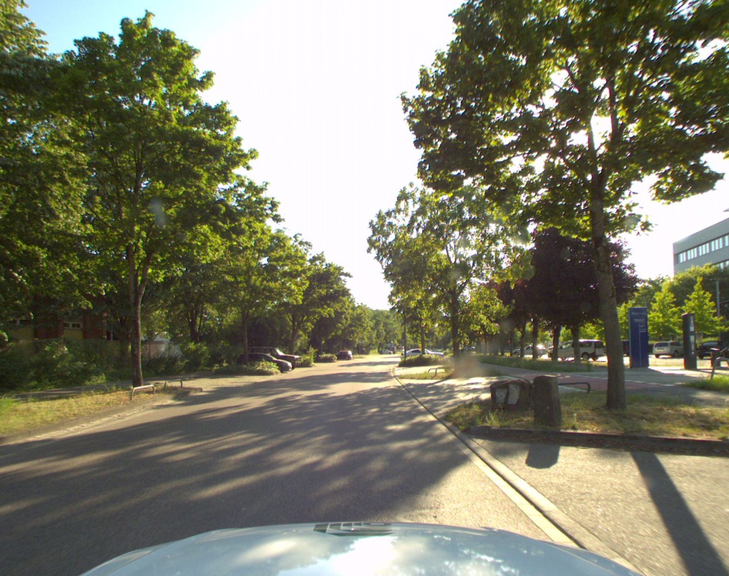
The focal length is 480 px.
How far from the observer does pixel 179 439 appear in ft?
25.8

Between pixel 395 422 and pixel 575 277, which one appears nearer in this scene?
pixel 395 422

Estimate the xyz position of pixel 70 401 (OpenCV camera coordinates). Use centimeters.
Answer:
(-872, 333, 1350)

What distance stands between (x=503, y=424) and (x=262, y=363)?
89.1ft

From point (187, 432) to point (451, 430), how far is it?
4828mm

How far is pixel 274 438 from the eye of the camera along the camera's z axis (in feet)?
24.9

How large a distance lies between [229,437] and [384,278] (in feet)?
113

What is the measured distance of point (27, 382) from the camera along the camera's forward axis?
18.0 metres

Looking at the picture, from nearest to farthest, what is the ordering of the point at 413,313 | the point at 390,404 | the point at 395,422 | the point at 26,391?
the point at 395,422 < the point at 390,404 < the point at 26,391 < the point at 413,313

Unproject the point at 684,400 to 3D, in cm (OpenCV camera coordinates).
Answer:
(678, 239, 1022)

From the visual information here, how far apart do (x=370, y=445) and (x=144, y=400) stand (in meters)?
9.22

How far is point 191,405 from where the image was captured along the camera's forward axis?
13.4m

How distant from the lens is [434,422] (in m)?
9.29

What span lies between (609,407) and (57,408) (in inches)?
513

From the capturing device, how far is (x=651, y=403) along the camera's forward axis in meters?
9.86

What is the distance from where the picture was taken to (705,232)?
77400 millimetres

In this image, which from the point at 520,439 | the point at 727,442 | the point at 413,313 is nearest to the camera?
the point at 727,442

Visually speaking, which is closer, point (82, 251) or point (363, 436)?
point (363, 436)

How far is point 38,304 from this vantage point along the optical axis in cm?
2650

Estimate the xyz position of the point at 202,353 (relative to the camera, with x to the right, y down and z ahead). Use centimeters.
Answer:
(-1286, 517, 3691)

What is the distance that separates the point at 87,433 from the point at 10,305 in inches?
360

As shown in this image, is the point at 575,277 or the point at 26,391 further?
the point at 575,277

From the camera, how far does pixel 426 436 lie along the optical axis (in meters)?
7.78
